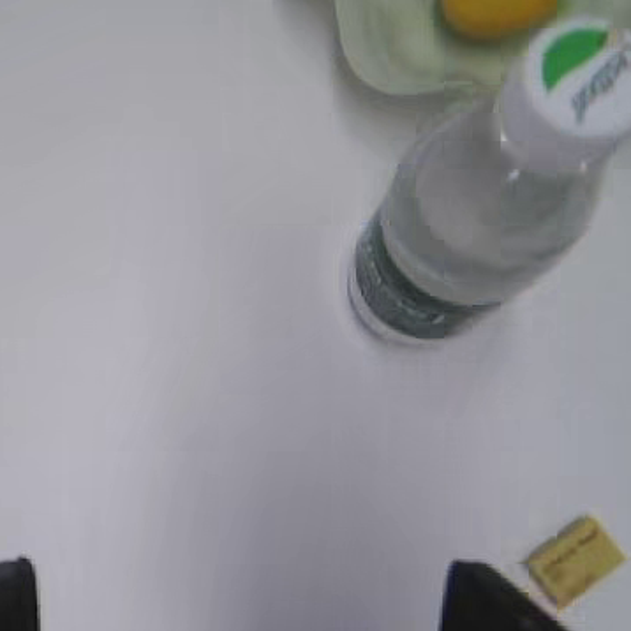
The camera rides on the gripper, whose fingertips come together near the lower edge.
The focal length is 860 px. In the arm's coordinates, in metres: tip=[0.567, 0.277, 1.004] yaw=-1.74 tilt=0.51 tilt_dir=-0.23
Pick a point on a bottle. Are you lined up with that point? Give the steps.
Bottle: at (494, 193)
Spot straight below the gripper: (206, 552)
Error right in the image ≈ 0.077 m
Error up in the image ≈ 0.106 m
Image right, in the arm's axes = (cos(yaw), sin(yaw)) = (cos(-1.74), sin(-1.74)) = (-0.168, -0.986)
Image up, in the arm's axes = (-sin(yaw), cos(yaw)) = (0.986, -0.168)
Move = error right * image right + error up * image up = 0.077 * (-0.168, -0.986) + 0.106 * (0.986, -0.168) = (0.092, -0.094) m
Goal = tip + move = (0.567, 0.277) + (0.092, -0.094) = (0.659, 0.183) m
Length of the move = sqrt(0.092^2 + (-0.094)^2) = 0.132 m
Lined up (within 0.02 m)? 0.132 >= 0.02, so no
